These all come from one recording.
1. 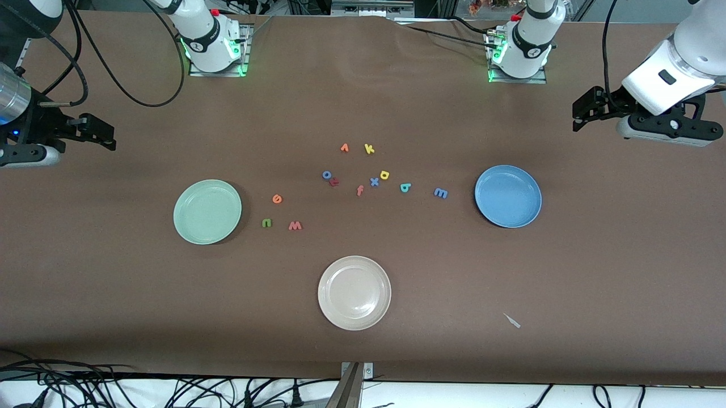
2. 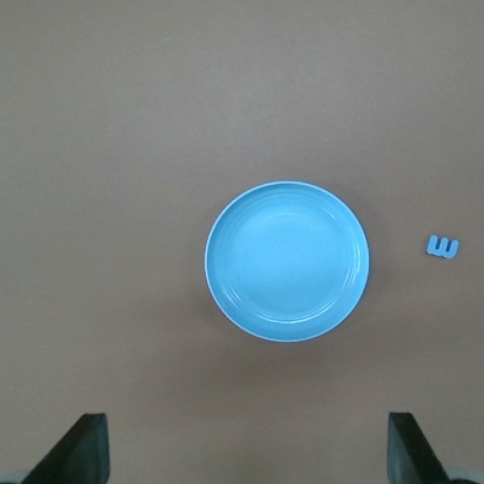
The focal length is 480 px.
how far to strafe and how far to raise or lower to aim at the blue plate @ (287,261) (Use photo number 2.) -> Right: 1.9 cm, up: 0.4 cm
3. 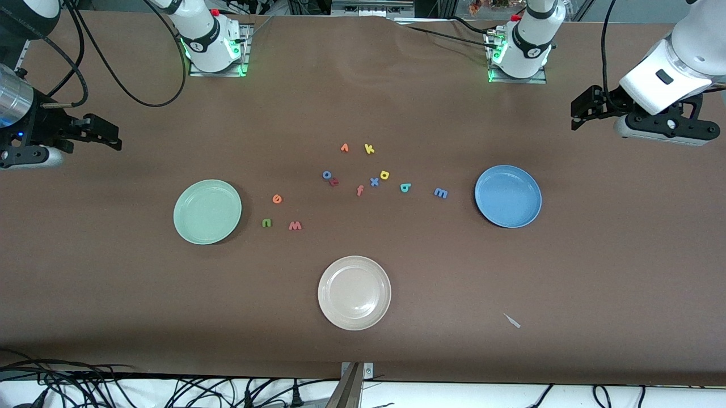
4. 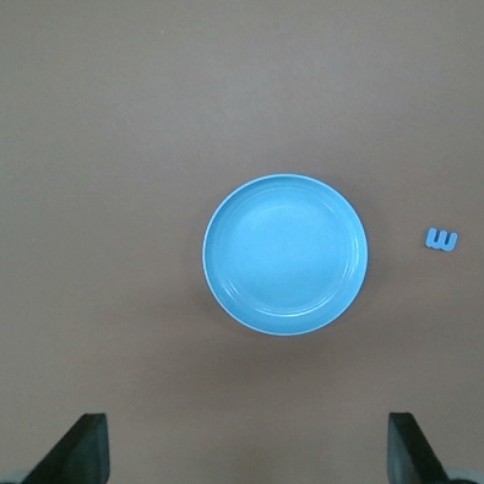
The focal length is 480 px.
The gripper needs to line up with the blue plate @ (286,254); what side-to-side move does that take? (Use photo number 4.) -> Right: 1.8 cm
